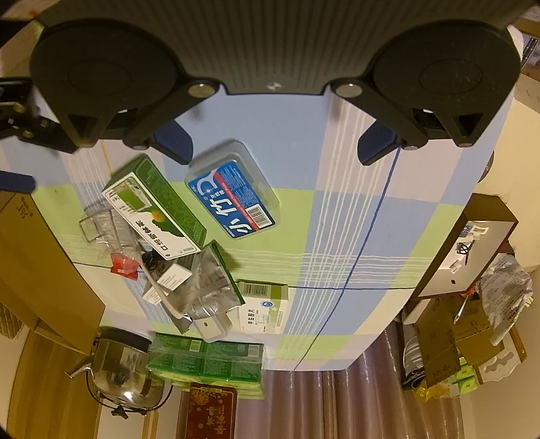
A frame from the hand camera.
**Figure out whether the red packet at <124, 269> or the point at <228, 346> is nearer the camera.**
the red packet at <124, 269>

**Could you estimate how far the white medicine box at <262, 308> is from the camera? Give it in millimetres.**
333 mm

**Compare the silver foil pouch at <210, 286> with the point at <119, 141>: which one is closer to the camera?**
the point at <119, 141>

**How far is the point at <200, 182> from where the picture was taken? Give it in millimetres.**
191 mm

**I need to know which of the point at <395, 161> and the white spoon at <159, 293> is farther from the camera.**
the white spoon at <159, 293>

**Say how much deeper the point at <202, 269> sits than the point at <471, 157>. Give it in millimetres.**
82 mm

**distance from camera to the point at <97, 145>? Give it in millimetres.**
198 mm

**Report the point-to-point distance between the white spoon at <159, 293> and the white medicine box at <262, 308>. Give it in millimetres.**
140 mm

